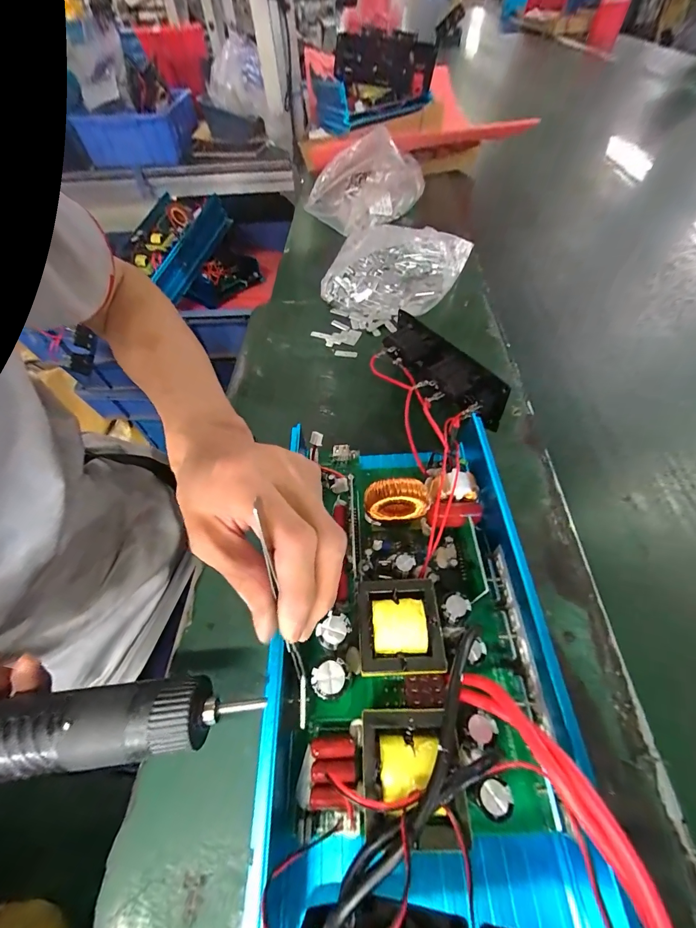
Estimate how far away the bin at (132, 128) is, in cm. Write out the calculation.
Opposite edges: (83, 147), (197, 120)
True size ≈ 26.0 cm
Apparent size = sqrt((197 - 83)^2 + (147 - 120)^2) = 117 px
Focal length ≈ 340 px
Distance = focal length * true size / apparent size = 340 * 26.0 / 117 = 75.6 cm
